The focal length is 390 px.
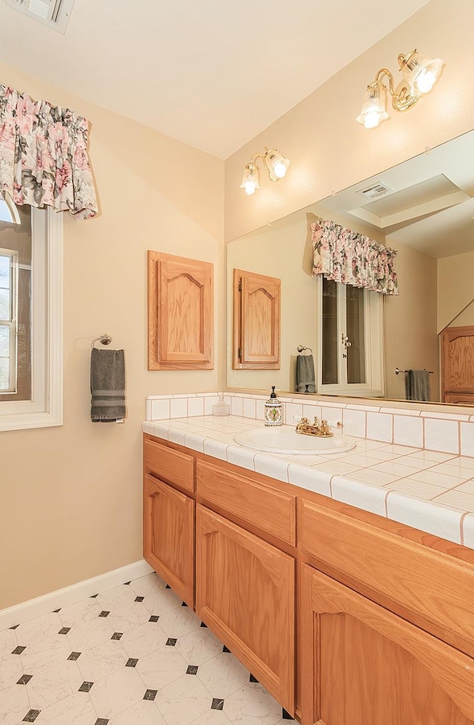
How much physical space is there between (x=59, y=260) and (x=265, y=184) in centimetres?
117

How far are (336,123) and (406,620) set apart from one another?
1.90 meters

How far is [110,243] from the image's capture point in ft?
6.73

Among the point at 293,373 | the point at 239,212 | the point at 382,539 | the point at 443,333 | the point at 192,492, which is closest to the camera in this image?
the point at 382,539

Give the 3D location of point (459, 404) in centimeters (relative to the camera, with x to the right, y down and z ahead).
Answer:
(77, 15, 135)

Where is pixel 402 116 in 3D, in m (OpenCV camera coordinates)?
(0.63, -0.94, 1.50)

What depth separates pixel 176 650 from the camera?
5.22 ft

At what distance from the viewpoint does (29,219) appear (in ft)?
6.21

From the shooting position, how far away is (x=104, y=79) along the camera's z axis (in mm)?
1847

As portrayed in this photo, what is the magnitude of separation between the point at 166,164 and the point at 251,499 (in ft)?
6.29

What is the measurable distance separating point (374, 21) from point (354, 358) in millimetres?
1318

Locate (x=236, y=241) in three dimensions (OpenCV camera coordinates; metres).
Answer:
(0.00, -0.74, 2.42)

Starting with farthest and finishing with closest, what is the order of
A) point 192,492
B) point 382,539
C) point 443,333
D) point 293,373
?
point 293,373 → point 192,492 → point 443,333 → point 382,539

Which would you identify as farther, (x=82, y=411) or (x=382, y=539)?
(x=82, y=411)

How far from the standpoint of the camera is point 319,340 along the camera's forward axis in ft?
6.23

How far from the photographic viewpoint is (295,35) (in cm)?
160

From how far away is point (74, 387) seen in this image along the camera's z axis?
1.94 metres

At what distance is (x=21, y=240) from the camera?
188 cm

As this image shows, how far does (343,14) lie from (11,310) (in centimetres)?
185

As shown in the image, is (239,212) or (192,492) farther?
(239,212)

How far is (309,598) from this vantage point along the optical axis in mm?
1117

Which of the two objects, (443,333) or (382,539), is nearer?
(382,539)

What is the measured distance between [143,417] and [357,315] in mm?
1258
